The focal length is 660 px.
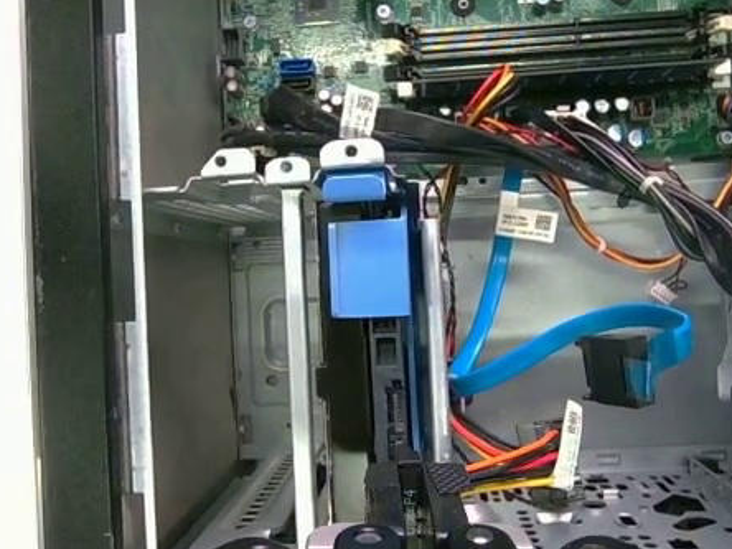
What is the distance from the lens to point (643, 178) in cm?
24.0

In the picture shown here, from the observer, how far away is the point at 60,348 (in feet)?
0.544

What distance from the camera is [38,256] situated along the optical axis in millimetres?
166

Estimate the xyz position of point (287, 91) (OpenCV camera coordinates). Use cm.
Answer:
(-3.2, -7.5, 26.3)

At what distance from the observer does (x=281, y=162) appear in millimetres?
176

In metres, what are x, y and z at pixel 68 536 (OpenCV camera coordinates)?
(-0.075, 0.066, 0.166)

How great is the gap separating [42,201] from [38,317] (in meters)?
0.029

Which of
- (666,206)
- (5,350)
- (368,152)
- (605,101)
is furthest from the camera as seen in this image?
(5,350)

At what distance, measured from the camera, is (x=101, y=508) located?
0.166 meters

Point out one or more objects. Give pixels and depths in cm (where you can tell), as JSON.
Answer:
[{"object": "blue cable", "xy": [518, 358]}, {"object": "disk", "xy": [366, 261], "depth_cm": 17.5}]

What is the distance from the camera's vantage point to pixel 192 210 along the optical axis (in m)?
0.236

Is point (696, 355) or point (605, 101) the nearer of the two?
point (605, 101)

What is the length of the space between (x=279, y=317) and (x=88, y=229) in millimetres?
173

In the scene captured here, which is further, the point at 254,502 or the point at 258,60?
the point at 258,60

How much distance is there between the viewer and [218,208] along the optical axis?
0.244m

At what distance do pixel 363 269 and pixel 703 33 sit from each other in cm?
21.7

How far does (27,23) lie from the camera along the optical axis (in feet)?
0.543

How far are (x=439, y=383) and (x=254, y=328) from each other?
16.8 cm
